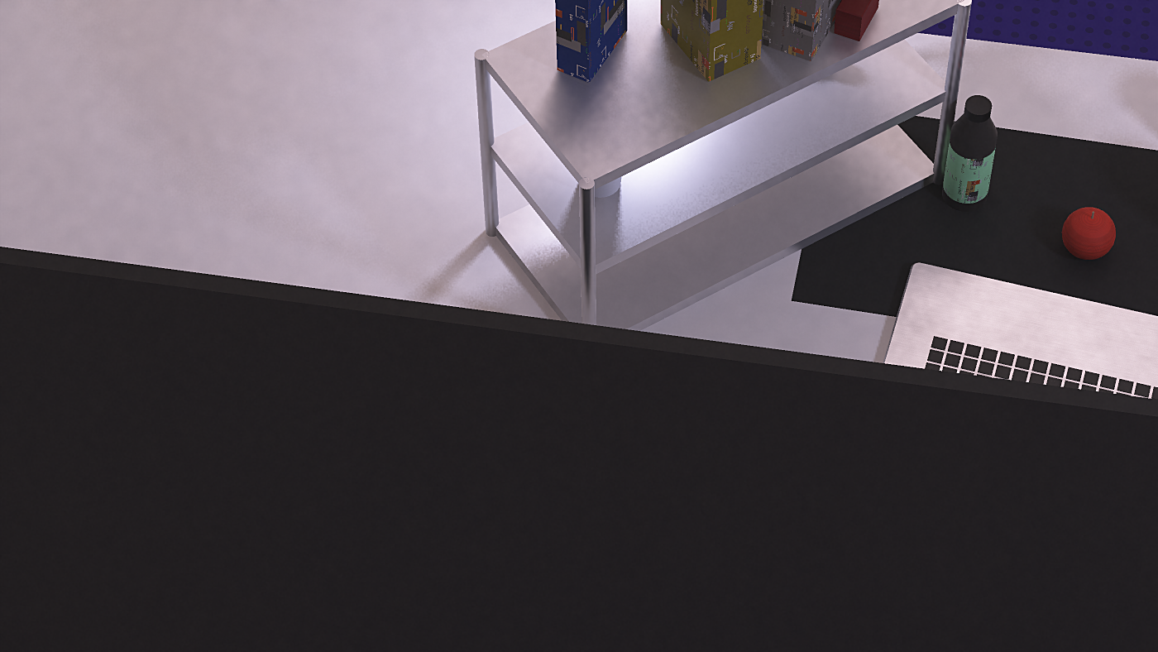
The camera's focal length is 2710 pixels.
**Question:** In this picture, how far from the camera is pixel (192, 423)?
**Answer:** Roughly 2.85 metres.

**Question:** How far do you reckon the bottle at (970, 156) is from pixel (241, 620)?
**Answer:** approx 1.00 metres

**Question:** Could you estimate how far the bottle at (970, 156) is from the camera?
**Answer:** I'd say 3.08 metres.

**Question:** Can you tell me which is farther away, pixel (204, 62) or pixel (768, 16)?
**Answer:** Pixel (204, 62) sits farther back.

**Question:** Is pixel (567, 256) less than 2 metres from the camera?
**Answer:** no

**Question:** Find the distance between pixel (755, 79) and the camera.
**Answer:** Approximately 2.88 metres.

**Question:** Please tell me the depth of pixel (241, 620) as seen from the camera.
**Answer:** Approximately 3.17 metres.

